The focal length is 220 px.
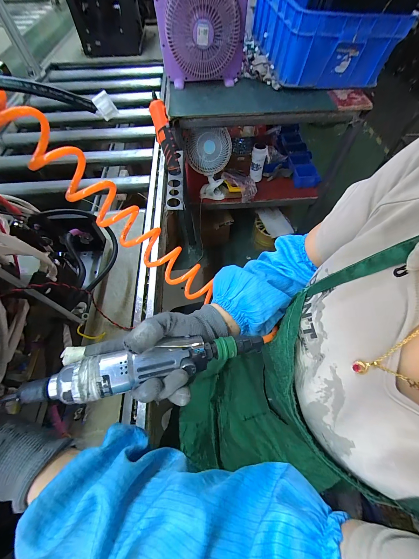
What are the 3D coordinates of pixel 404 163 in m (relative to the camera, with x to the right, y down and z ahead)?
(0.169, -0.100, 0.188)

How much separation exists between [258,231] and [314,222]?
1.079 ft

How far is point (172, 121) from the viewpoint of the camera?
0.807m

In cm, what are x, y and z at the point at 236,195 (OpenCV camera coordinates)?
(14.0, -43.2, 112.1)

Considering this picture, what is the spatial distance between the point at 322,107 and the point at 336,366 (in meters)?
0.991

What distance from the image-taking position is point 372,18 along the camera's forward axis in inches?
27.08

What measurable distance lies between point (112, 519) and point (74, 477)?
0.044 meters

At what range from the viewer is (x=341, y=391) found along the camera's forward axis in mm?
194

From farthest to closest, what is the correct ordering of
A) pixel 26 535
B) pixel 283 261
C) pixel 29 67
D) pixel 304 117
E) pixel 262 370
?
pixel 29 67, pixel 304 117, pixel 262 370, pixel 283 261, pixel 26 535

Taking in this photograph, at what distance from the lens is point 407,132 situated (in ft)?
4.043

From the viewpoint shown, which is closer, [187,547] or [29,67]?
[187,547]

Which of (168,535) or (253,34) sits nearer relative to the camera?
(168,535)

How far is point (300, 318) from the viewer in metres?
0.242

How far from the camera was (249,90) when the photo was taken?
34.74 inches

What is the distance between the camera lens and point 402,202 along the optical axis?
0.179 metres

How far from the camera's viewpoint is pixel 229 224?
128.8 cm

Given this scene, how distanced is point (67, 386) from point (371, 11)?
124.3 cm

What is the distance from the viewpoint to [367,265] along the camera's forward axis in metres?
0.193

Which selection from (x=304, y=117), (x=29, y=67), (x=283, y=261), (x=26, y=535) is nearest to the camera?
(x=26, y=535)

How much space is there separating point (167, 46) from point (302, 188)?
82.4cm

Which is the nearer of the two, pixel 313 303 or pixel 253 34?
pixel 313 303

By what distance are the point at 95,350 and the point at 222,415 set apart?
1.049 ft

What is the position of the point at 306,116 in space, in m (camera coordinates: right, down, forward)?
(0.369, -0.618, 0.825)
